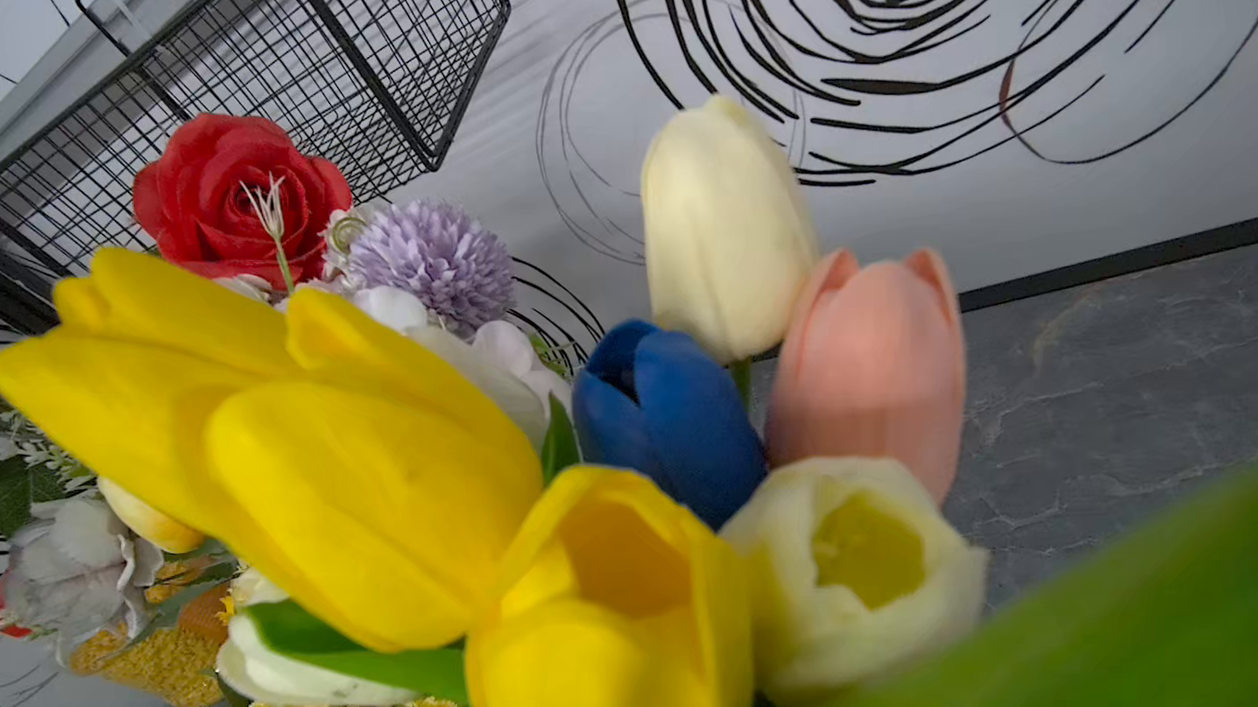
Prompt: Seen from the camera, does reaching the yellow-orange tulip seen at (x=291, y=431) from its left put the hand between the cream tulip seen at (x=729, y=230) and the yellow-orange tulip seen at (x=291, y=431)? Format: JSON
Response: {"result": "no"}

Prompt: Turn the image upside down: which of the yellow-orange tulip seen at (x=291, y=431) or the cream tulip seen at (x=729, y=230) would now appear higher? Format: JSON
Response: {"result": "the yellow-orange tulip"}

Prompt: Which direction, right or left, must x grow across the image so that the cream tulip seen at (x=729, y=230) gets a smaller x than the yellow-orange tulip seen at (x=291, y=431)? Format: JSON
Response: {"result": "left"}

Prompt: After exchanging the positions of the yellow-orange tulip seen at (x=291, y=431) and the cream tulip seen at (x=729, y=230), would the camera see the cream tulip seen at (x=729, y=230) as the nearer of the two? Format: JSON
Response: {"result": "yes"}

